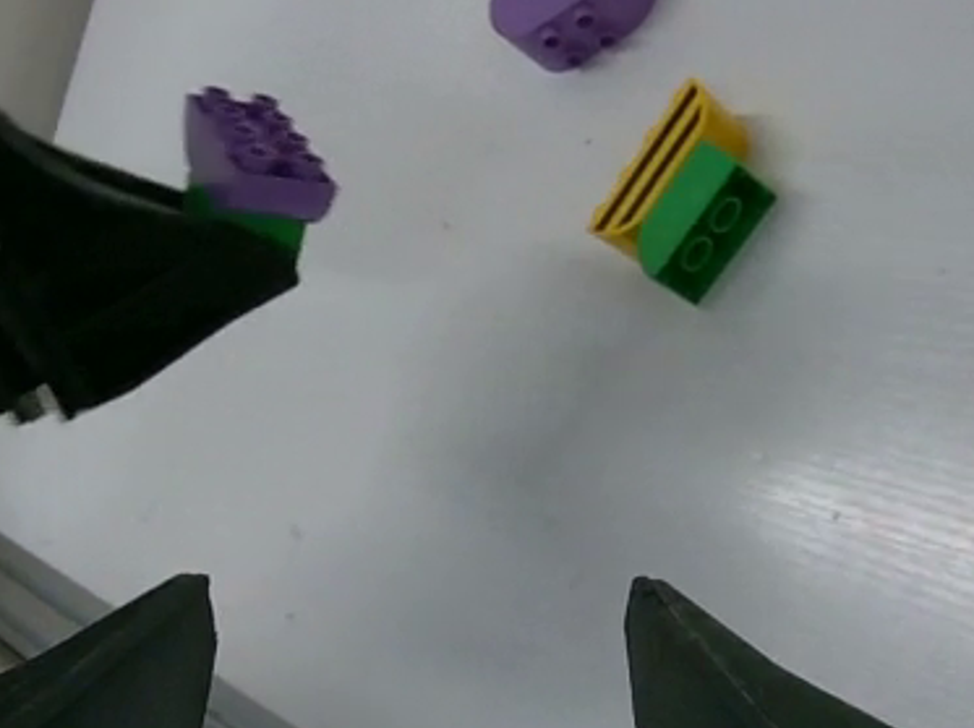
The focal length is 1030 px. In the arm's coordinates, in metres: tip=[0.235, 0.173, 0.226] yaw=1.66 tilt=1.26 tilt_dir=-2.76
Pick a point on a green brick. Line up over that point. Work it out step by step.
Green brick: at (714, 202)
Where the gripper would land: (912, 682)
Offset right in the picture ≈ -0.037 m
Offset up in the picture ≈ 0.158 m
Picture right, in the arm's axes = (cos(yaw), sin(yaw)) = (cos(1.66), sin(1.66)) = (-0.089, 0.996)
Picture up, in the arm's axes = (-sin(yaw), cos(yaw)) = (-0.996, -0.089)
Move = offset right × picture right + offset up × picture up = -0.037 × (-0.089, 0.996) + 0.158 × (-0.996, -0.089) = (-0.154, -0.051) m
Target = tip + move = (0.235, 0.173) + (-0.154, -0.051) = (0.081, 0.122) m
Distance to move = √((-0.154)² + (-0.051)²) = 0.162 m
Lined up before moving (within 0.02 m)? 0.162 ≥ 0.02, so no
